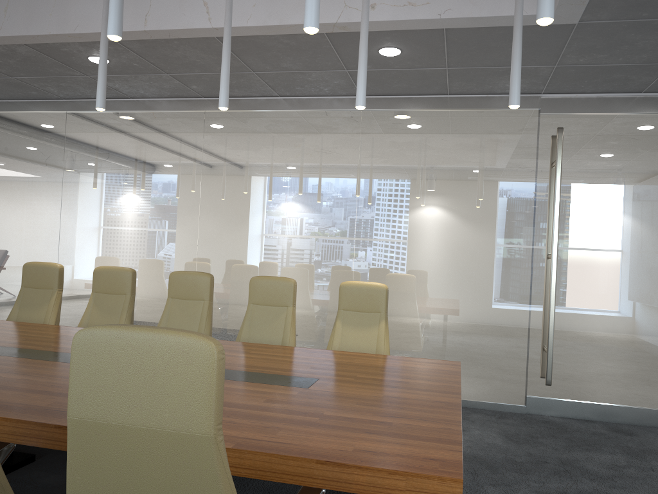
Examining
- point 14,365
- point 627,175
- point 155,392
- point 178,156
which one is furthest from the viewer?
point 178,156

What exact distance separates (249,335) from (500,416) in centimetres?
292

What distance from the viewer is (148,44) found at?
5347 millimetres

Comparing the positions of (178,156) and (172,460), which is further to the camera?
(178,156)

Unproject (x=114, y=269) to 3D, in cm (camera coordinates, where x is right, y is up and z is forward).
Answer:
(-204, -21, 541)

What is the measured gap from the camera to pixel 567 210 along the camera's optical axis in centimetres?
623

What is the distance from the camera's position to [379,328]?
4873 mm

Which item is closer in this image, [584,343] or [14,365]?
[14,365]

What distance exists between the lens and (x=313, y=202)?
6.83 m

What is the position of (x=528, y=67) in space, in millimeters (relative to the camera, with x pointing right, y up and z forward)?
(1905, 1709, 5440)

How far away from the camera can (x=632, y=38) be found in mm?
4619

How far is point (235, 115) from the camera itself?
7081mm

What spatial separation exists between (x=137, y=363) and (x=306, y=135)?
18.4 ft

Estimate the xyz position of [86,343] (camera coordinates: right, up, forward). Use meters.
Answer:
(-0.66, -0.26, 1.55)

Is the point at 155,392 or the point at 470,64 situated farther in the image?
the point at 470,64

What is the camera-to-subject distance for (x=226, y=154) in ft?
23.3

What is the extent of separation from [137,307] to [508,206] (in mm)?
4719

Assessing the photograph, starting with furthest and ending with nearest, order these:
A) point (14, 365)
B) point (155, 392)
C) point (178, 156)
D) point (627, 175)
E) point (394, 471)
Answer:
1. point (178, 156)
2. point (627, 175)
3. point (14, 365)
4. point (394, 471)
5. point (155, 392)

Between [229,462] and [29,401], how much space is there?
1090mm

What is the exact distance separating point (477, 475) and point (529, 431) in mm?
1485

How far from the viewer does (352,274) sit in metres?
6.71

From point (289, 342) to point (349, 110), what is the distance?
3.12 metres

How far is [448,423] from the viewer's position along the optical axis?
8.42ft
